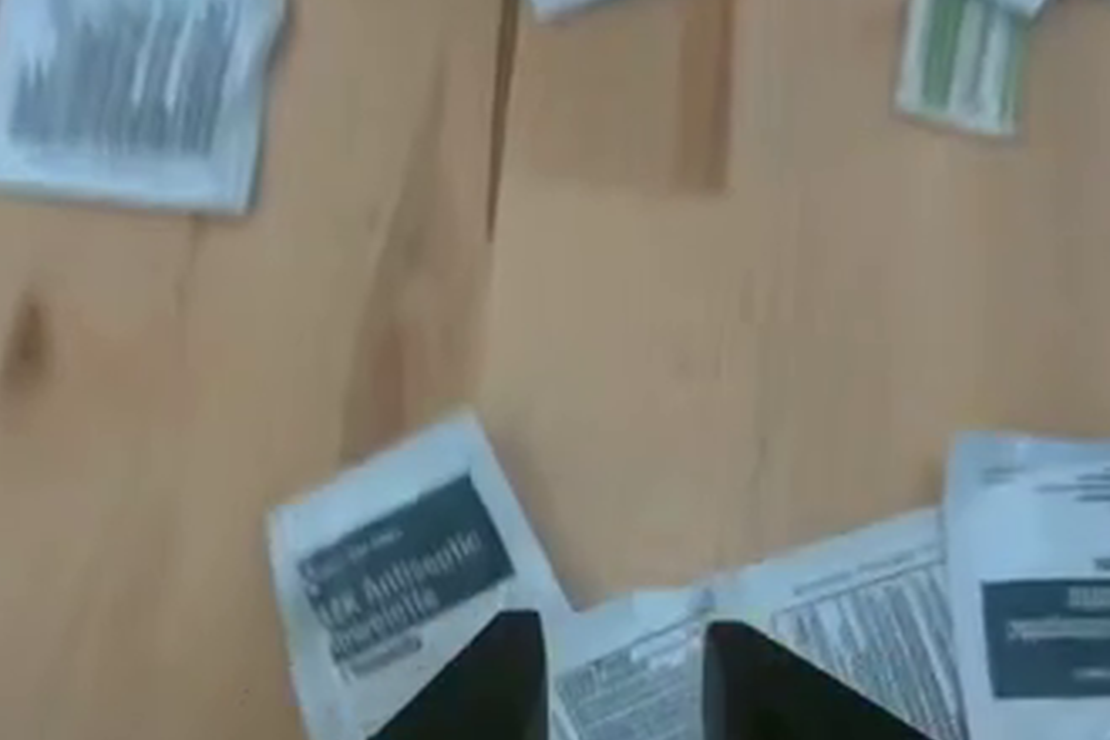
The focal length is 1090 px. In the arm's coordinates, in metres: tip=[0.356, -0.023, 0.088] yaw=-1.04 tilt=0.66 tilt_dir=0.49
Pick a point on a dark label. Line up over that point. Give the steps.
Dark label: pixel (408, 573)
Going straight down, the gripper lands at: (580, 729)
Error right in the picture ≈ -0.030 m
Error up in the picture ≈ 0.027 m
Picture right, in the arm's axes = (cos(yaw), sin(yaw)) = (cos(-1.04), sin(-1.04)) = (0.506, -0.862)
Picture up, in the arm's axes = (-sin(yaw), cos(yaw)) = (0.862, 0.506)
Move = error right × picture right + error up × picture up = -0.030 × (0.506, -0.862) + 0.027 × (0.862, 0.506) = (0.008, 0.040) m
Goal = tip + move = (0.356, -0.023) + (0.008, 0.040) = (0.364, 0.017) m
Distance to move = √(0.008² + 0.040²) = 0.041 m
Already lined up (within 0.02 m)? 0.041 ≥ 0.02, so no
